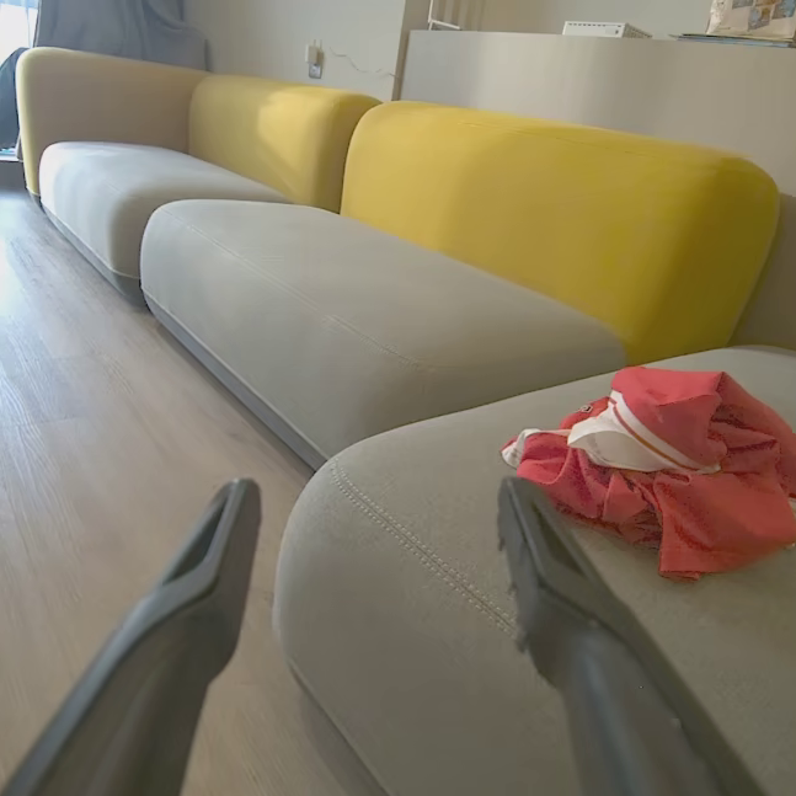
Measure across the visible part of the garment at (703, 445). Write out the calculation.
Physical size ~ 13.9 cm
Edges: (630, 541), (745, 392)
Size in pixels = sqrt((745 - 630)**2 + (541 - 392)**2) = 188 px
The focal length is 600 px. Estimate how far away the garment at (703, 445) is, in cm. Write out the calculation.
Distance = focal length * physical size / size in pixels = 600 * 13.9 / 188 = 44.4 cm
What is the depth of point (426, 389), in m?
0.843
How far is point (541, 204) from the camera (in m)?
1.242
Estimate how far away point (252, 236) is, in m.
1.240
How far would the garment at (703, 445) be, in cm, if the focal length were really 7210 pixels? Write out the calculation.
Distance = focal length * physical size / size in pixels = 7210 * 13.9 / 188 = 533.1 cm
